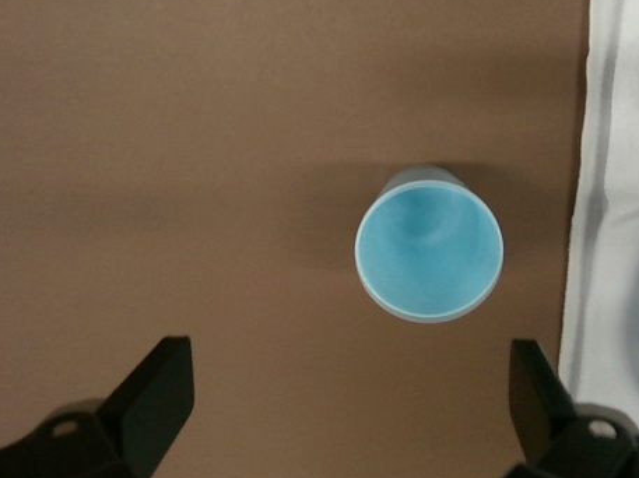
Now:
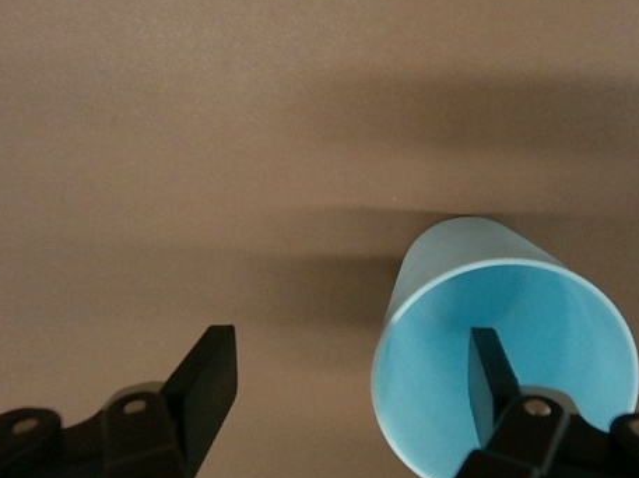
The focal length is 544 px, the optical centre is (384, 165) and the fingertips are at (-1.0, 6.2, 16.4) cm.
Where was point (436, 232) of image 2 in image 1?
[398, 173]
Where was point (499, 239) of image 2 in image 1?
[433, 174]
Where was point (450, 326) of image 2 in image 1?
[406, 230]
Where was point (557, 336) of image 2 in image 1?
[474, 236]
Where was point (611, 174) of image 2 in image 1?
[516, 132]
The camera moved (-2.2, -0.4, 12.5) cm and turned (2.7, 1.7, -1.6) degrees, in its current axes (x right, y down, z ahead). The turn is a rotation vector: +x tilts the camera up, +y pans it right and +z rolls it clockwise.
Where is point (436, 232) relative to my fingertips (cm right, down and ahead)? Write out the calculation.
In image 1: (398, 173)
Lens distortion: small
Corrected for the turn = (398, 173) rotated by (-2.7, -1.7, 1.6) degrees = (381, 199)
Disparity in x = 381 - 436 = -55 px
Pixels from centre = 381 - 384 = -3 px
Depth = (focal length × move right - pixels from centre × move ahead) / disparity = (544 × (-2.2) - (-3) × 12.5) / (-55) = (-1196.8 - (-37.5)) / (-55) = -1159.3 / (-55) = 21.1 cm
Right of the camera = (x - centre x) × depth / focal length = (436 - 384) × 21.1 / 544 = 2.0 cm
Down from the camera = (y - centre y) × depth / focal length = (232 - 165) × 21.1 / 544 = 2.6 cm
From the fingertips = (right, down, depth) - fingertips = (2.0, 2.6, 21.1) - (-1.0, 6.2, 16.4) = (3.0, -3.6, 4.7) cm
Would the fingertips close on that exact spot? no
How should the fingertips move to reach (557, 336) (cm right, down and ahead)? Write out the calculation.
In image 1: (474, 236)
Lens distortion: small
Corrected for the turn = (474, 236) rotated by (-2.7, -1.7, 1.6) degrees = (456, 264)
Disparity in x = 456 - 557 = -101 px
Pixels from centre = 456 - 384 = 72 px
Depth = (focal length × move right - pixels from centre × move ahead) / disparity = (544 × (-2.2) - 72 × 12.5) / (-101) = (-1196.8 - 900) / (-101) = -2096.8 / (-101) = 20.8 cm
Right of the camera = (x - centre x) × depth / focal length = (557 - 384) × 20.8 / 544 = 6.6 cm
Down from the camera = (y - centre y) × depth / focal length = (336 - 165) × 20.8 / 544 = 6.5 cm
From the fingertips = (right, down, depth) - fingertips = (6.6, 6.5, 20.8) - (-1.0, 6.2, 16.4) = (7.6, 0.3, 4.4) cm
Would the fingertips close on that exact spot? no
